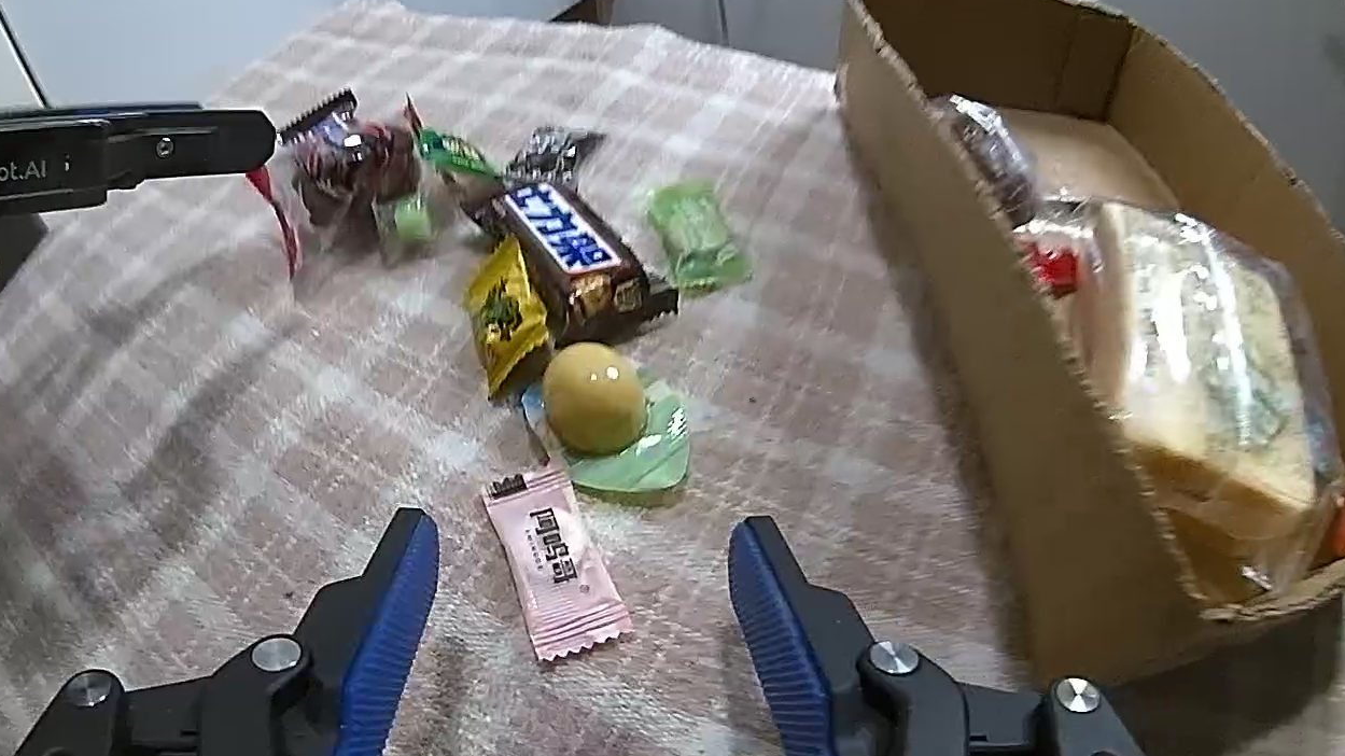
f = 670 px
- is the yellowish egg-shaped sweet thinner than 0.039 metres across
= Yes
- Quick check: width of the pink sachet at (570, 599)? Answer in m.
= 0.020
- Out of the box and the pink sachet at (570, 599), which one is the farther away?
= pink sachet
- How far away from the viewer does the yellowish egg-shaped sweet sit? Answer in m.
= 0.164
